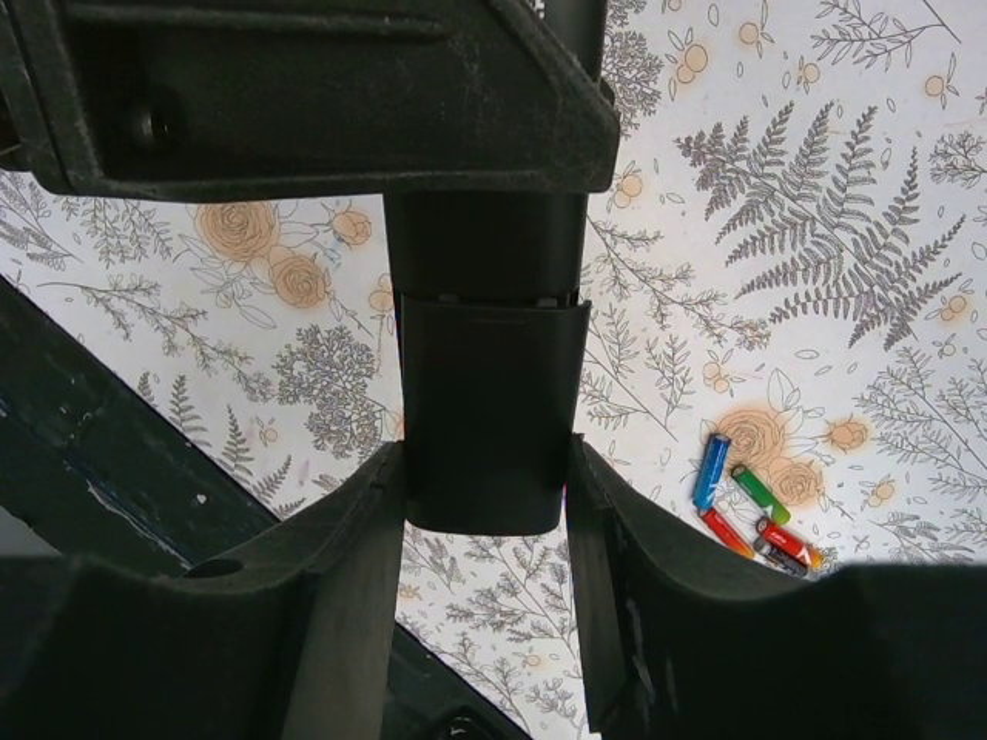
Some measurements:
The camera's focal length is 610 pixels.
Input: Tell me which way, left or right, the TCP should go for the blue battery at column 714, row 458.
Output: right
